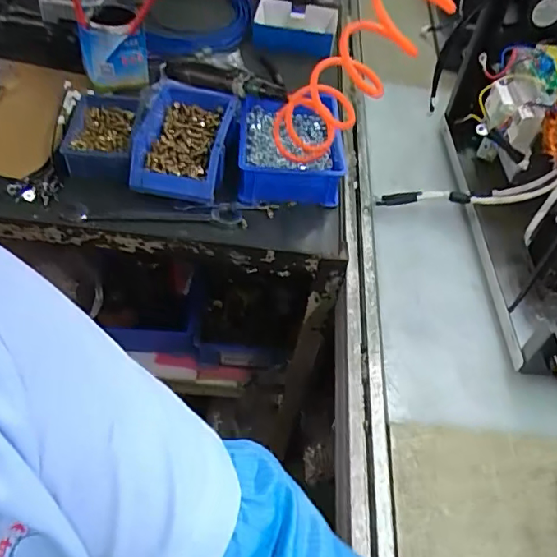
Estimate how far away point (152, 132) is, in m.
0.72
